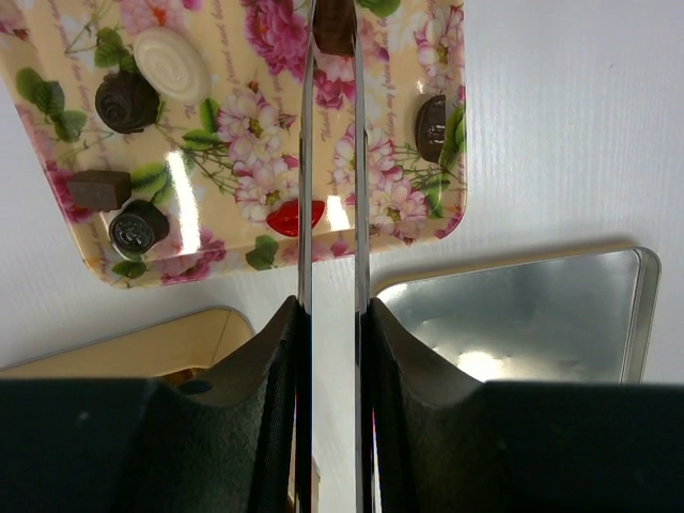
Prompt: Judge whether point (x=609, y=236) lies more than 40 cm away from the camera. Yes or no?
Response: No.

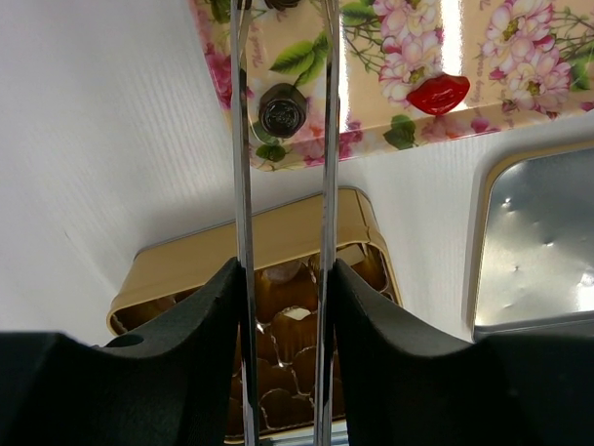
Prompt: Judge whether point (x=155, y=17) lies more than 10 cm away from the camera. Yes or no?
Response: Yes.

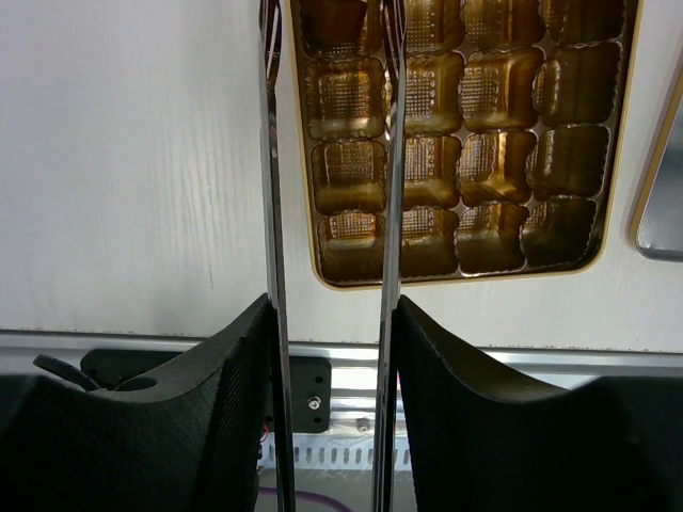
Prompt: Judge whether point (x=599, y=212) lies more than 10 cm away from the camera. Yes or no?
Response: Yes.

